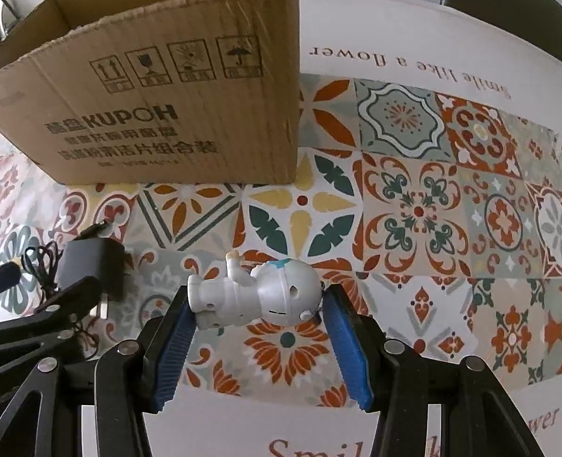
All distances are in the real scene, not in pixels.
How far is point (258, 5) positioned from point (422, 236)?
18.6 cm

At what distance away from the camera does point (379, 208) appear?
20.9cm

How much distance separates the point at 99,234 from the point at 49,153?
82 mm

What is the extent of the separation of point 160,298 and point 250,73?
158mm

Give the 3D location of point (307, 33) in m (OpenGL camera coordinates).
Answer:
(0.037, 0.243, -0.302)

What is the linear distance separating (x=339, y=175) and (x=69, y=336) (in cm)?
20.5

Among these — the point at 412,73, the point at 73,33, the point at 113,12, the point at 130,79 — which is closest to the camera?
the point at 73,33

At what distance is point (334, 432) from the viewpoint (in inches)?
5.99

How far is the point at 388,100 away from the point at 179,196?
21.7cm

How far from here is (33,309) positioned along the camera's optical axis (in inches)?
7.22

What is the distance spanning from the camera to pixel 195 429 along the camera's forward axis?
15.4cm

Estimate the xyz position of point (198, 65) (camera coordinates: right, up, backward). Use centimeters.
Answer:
(-3.5, 7.2, -10.9)

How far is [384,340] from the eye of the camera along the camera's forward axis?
0.083m

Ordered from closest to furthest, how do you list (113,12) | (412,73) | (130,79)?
(130,79), (113,12), (412,73)

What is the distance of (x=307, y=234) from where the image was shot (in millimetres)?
204

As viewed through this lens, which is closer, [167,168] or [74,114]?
[74,114]

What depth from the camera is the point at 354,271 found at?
0.632ft

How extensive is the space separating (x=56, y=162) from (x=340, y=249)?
0.791ft

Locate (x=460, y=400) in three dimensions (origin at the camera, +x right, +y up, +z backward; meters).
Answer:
(0.050, -0.047, -0.057)

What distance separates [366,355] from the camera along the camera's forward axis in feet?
0.248

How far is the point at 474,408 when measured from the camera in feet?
0.166

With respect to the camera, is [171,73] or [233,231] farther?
[233,231]

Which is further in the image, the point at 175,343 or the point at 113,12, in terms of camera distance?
the point at 113,12
